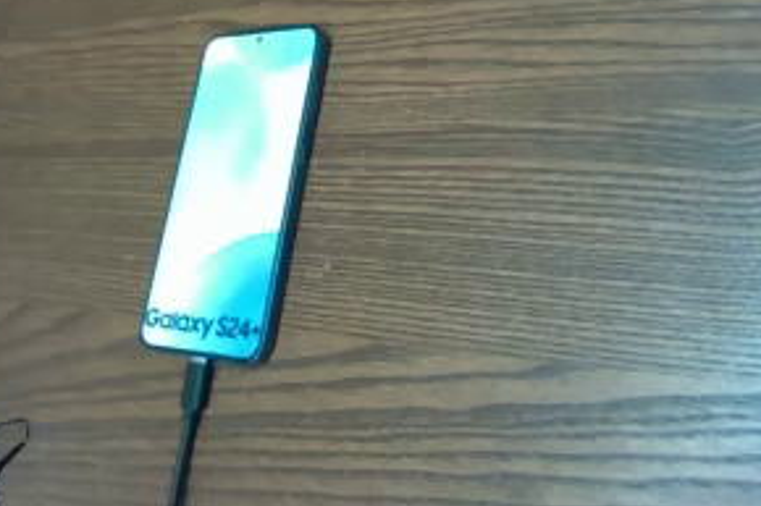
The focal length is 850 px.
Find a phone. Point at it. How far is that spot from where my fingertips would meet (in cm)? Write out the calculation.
Where the fingertips would meet: pixel (418, 447), depth ≈ 9.5 cm
Phone: pixel (245, 161), depth ≈ 40.1 cm
Ahead = object depth − fingertip depth = 40.1 − 9.5 = 30.6 cm
Right of the fingertips ≈ -8.2 cm
Down from the fingertips ≈ -2.3 cm
Straight-line distance = √(ahead² + right² + down²) = √(30.6² + (-8.2)² + (-2.3)²) = 31.8 cm
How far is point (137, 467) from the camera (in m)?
0.384
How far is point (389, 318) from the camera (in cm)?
34.5
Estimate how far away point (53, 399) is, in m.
0.422
